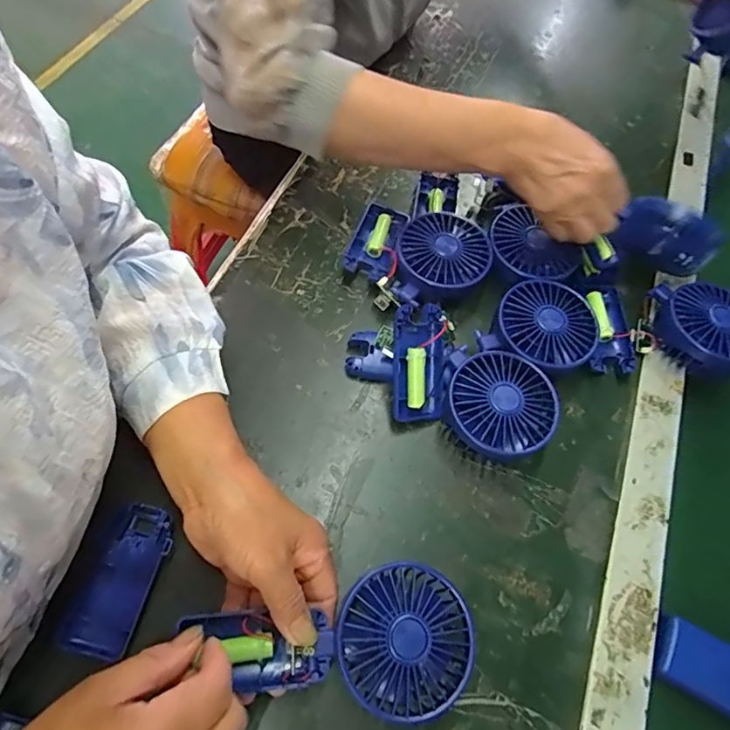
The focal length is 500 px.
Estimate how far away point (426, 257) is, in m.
0.46
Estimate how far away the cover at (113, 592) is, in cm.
34.5
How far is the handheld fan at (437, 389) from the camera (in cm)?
41.5
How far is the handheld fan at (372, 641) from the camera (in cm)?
31.8
